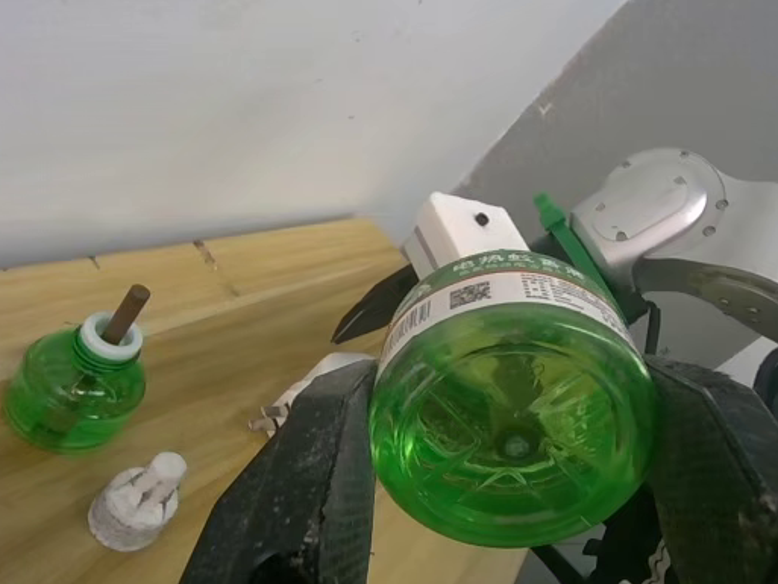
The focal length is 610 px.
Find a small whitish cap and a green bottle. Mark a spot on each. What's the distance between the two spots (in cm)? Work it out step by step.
Small whitish cap: at (134, 499), depth ≈ 22.9 cm
Green bottle: at (513, 411), depth ≈ 9.4 cm
Gap across the image ≈ 14.1 cm
Depth gap = 22.9 − 9.4 = 13.5 cm
Total distance = √(gap across the image² + depth gap²) = √(14.1² + 13.5²) = 19.5 cm
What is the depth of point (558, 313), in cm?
8.6
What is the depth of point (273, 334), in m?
0.365
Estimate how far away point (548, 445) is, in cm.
9.5
